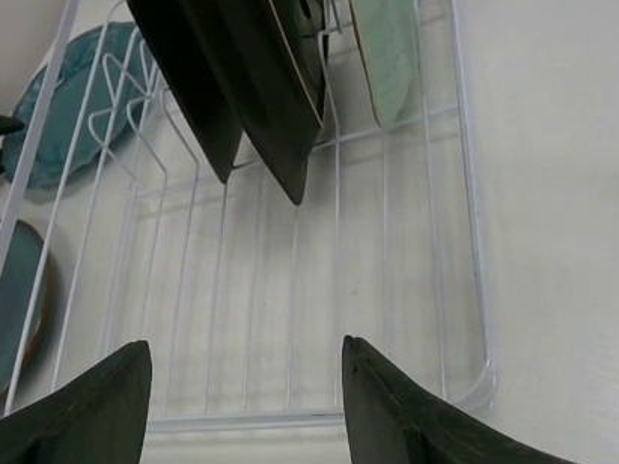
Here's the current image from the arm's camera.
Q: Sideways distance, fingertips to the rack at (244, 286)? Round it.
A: 1 cm to the left
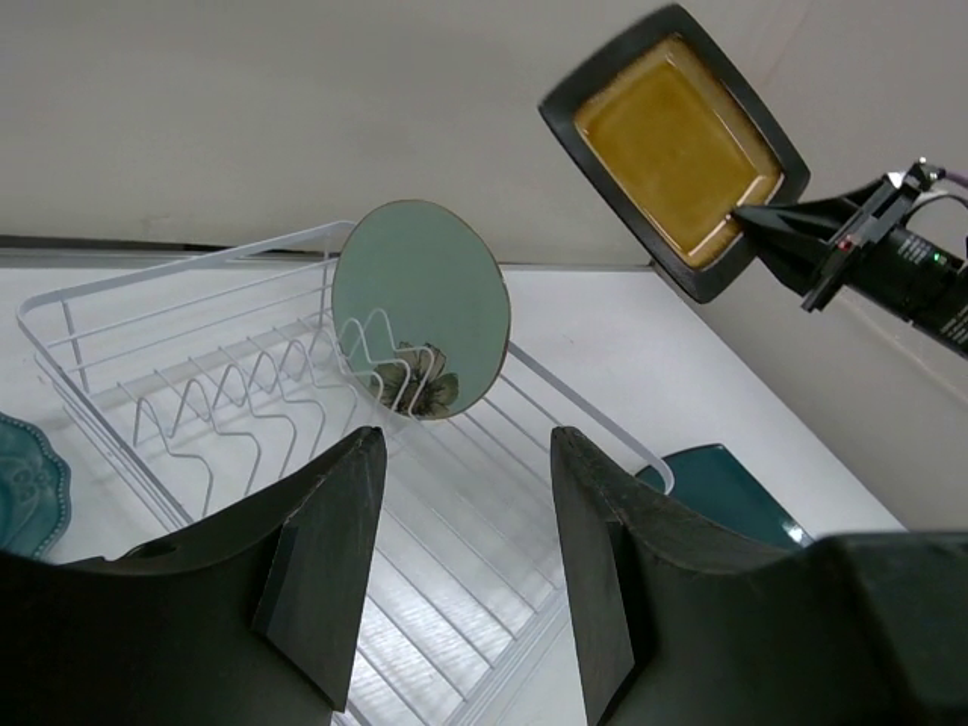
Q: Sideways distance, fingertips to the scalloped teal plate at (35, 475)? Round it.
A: 30 cm to the left
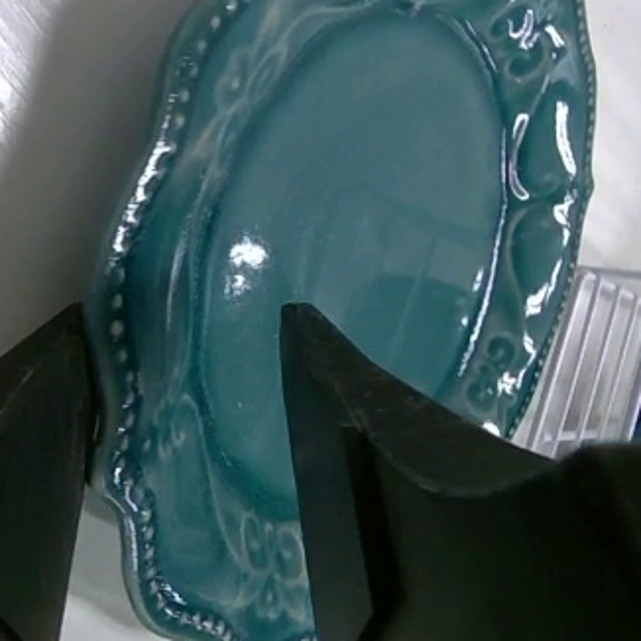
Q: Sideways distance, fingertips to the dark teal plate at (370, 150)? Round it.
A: 4 cm to the right
